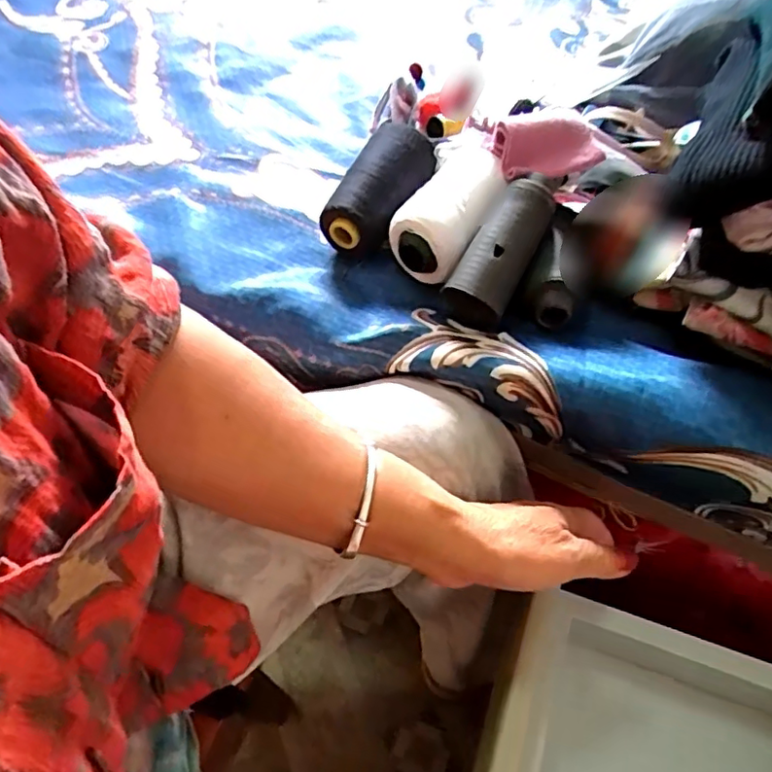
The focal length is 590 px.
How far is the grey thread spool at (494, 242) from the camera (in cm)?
38.9
